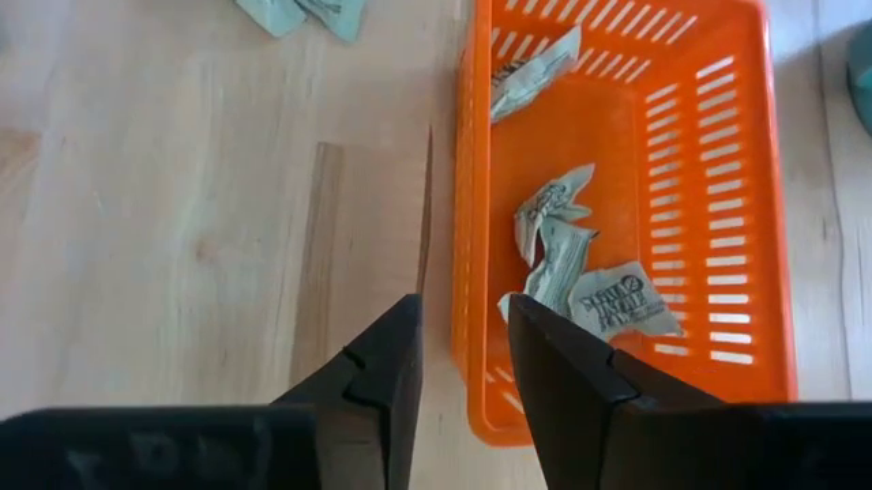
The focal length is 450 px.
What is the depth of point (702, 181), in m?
0.17
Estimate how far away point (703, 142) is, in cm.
17.6
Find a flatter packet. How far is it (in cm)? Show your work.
Position in the image: (616, 301)
Edges: (622, 265), (627, 332)
Span in pixels = √((627 − 622)² + (332 − 265)²) = 67 px
Physical span ≈ 2.7 cm
Depth = focal length × physical span / span in pixels = 450 × 2.7 / 67 = 18.1 cm
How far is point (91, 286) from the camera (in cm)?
14.1
